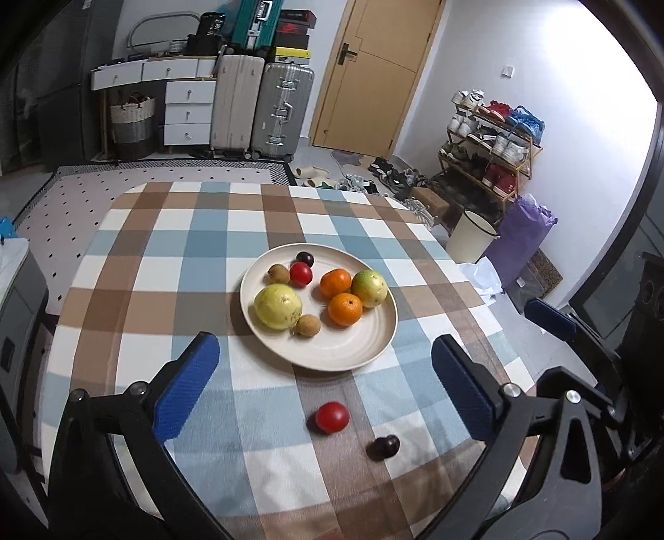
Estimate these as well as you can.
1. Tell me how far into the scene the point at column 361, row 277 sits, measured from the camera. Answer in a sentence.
Seen from the camera, the point at column 361, row 277 lies at a depth of 13.7 inches.
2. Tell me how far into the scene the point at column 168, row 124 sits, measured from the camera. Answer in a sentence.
Seen from the camera, the point at column 168, row 124 lies at a depth of 54.8 inches.
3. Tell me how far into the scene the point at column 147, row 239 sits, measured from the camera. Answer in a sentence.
Seen from the camera, the point at column 147, row 239 lies at a depth of 13.8 inches.
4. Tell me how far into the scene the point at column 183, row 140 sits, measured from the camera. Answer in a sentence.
Seen from the camera, the point at column 183, row 140 lies at a depth of 60.4 inches.
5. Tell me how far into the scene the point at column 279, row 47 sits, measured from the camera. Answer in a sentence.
Seen from the camera, the point at column 279, row 47 lies at a depth of 53.9 inches.
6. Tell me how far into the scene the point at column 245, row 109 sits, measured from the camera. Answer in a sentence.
Seen from the camera, the point at column 245, row 109 lies at a depth of 61.3 inches.
